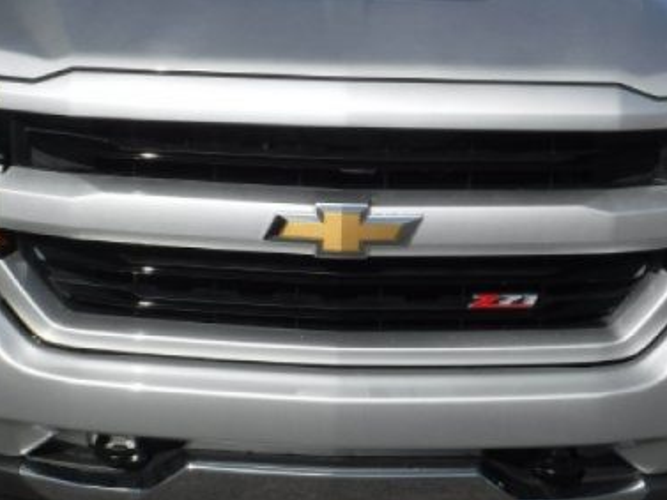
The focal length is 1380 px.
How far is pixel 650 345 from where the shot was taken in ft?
8.43

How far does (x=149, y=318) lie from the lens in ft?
8.39

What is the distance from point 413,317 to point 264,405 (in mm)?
326

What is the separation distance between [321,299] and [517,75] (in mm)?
542

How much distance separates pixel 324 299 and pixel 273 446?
0.28 meters

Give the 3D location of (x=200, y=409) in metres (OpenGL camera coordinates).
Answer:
(-0.23, -0.28, -2.47)

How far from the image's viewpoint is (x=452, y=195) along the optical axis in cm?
250

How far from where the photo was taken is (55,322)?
8.33 feet

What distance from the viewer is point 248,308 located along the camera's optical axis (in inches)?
100

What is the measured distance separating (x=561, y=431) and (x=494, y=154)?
514 millimetres

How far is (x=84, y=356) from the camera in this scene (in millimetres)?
2511

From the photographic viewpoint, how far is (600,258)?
101 inches

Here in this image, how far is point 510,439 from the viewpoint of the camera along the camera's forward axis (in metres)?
2.50

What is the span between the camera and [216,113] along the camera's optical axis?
242 centimetres

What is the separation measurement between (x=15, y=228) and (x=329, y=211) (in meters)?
0.58

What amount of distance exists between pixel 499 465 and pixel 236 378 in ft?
1.69

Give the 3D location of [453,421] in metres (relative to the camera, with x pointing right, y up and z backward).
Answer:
(0.21, -0.30, -2.48)

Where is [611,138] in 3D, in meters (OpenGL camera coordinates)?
(0.51, 0.20, -2.52)
